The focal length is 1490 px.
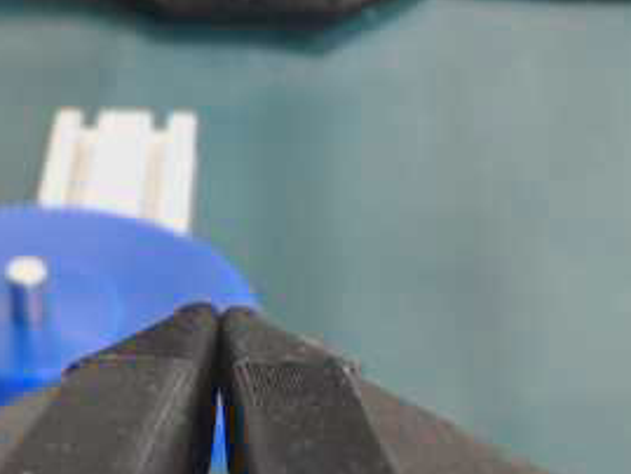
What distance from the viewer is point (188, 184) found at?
0.655m

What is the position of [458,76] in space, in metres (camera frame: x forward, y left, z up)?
(0.760, -0.072, 0.081)

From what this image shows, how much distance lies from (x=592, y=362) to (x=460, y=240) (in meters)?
0.092

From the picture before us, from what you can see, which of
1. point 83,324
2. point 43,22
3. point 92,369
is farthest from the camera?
point 43,22

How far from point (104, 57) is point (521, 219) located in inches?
9.62

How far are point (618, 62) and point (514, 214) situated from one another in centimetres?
16.1

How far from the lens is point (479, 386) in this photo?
1.832ft

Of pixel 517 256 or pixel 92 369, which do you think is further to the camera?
pixel 517 256

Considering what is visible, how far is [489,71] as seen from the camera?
0.766 m

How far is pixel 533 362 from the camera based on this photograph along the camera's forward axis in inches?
22.46

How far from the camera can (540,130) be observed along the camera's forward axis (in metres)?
0.719

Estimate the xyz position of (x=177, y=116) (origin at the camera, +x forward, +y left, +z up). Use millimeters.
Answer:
(707, 66, 57)

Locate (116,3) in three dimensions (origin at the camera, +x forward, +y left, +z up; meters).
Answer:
(0.819, 0.109, 0.128)

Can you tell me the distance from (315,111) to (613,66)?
6.35 inches

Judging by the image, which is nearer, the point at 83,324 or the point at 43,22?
the point at 83,324

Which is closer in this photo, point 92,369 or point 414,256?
point 92,369

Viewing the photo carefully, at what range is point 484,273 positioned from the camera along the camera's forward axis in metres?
0.618

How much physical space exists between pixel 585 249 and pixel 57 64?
290 mm

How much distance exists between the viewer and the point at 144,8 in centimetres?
80.4

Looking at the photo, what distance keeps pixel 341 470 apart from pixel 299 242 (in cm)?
52.5

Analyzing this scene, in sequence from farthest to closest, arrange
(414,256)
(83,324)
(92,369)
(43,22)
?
(43,22), (414,256), (83,324), (92,369)

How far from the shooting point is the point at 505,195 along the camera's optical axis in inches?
26.33

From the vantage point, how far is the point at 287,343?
145 mm
